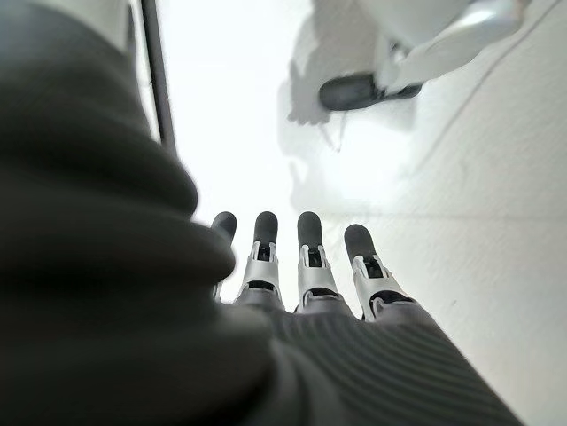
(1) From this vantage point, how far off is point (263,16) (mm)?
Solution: 441 mm.
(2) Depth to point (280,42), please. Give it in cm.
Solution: 45 cm.
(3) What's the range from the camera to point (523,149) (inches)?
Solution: 16 in.
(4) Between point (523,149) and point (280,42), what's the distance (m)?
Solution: 0.42 m.
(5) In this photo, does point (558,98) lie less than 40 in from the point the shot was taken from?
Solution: Yes.
